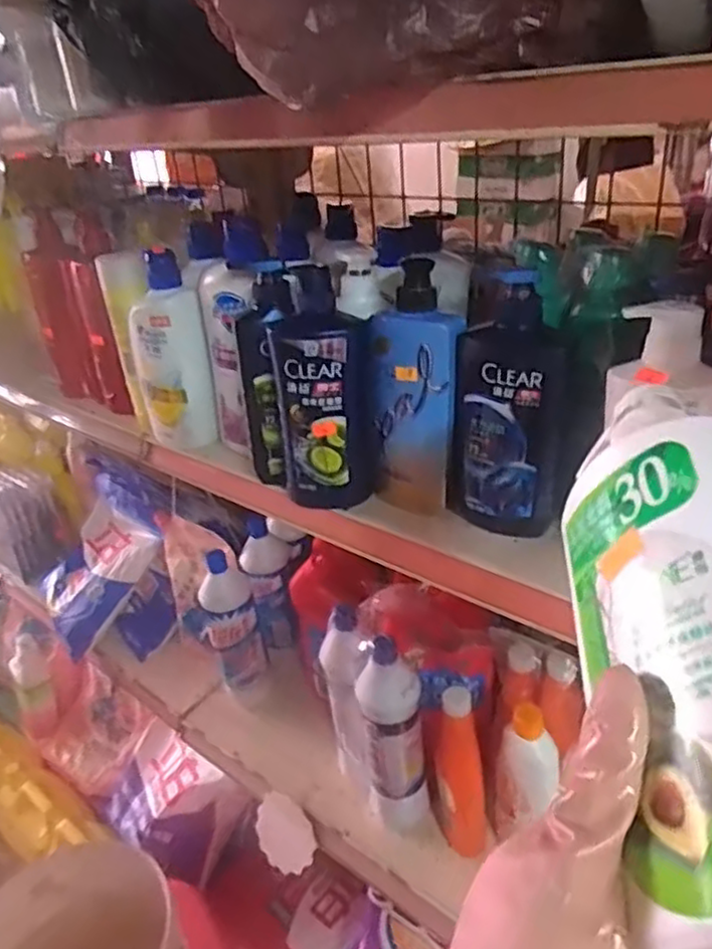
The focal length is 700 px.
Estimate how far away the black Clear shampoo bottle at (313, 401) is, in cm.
65.3
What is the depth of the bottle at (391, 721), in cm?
80.8
